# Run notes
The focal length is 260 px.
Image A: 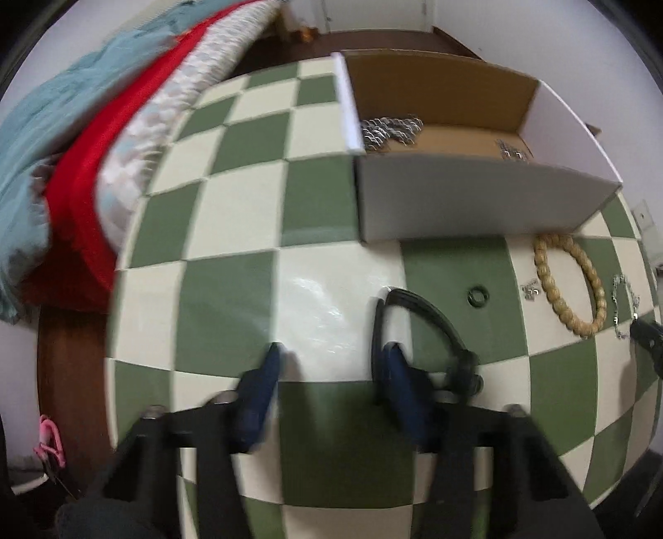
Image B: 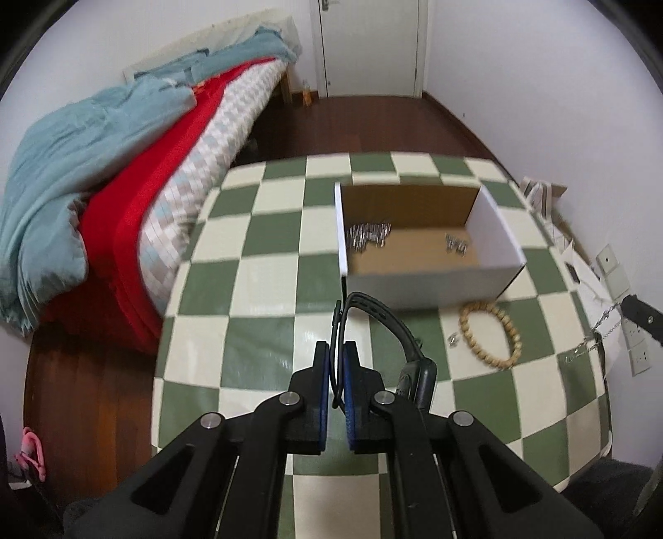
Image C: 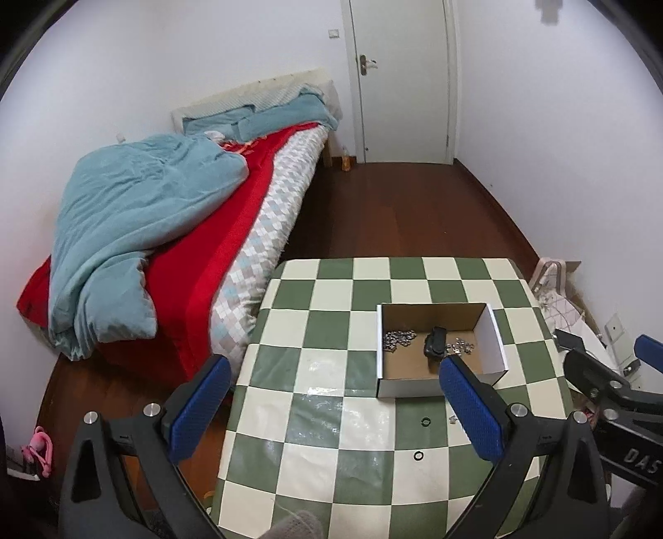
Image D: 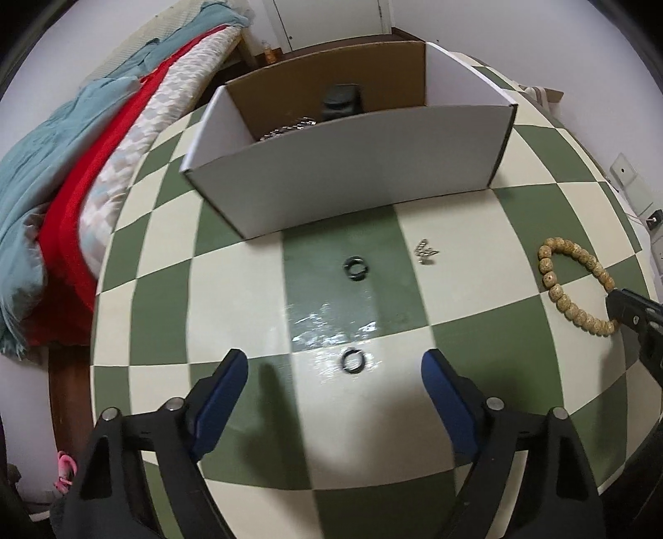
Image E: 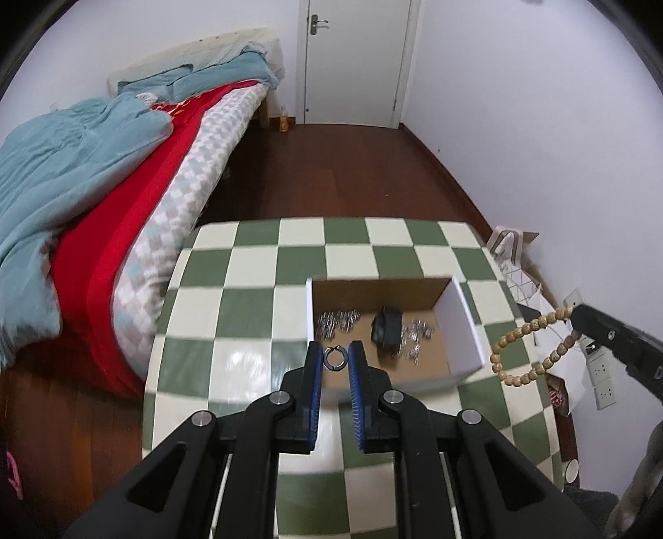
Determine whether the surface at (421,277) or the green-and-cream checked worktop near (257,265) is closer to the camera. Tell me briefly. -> Looks like the surface at (421,277).
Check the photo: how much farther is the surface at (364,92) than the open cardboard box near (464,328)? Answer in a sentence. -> That's about 143.8 cm.
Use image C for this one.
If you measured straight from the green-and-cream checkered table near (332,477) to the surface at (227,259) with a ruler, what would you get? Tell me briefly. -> ~47.0 cm
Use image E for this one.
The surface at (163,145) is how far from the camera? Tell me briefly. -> 54.9 cm, roughly.
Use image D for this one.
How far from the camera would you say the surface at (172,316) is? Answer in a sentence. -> Its depth is about 15.7 cm.
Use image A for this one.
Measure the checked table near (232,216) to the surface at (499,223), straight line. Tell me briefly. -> Approximately 17.7 cm.
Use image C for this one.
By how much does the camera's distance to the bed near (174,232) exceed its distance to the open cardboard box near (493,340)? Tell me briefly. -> 25.8 cm.
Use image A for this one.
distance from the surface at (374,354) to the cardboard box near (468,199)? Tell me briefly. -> Close to 9.2 cm.
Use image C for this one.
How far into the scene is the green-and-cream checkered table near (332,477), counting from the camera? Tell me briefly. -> 25.7 cm, roughly.
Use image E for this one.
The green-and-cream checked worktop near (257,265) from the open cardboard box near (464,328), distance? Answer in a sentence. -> They're about 29.3 cm apart.
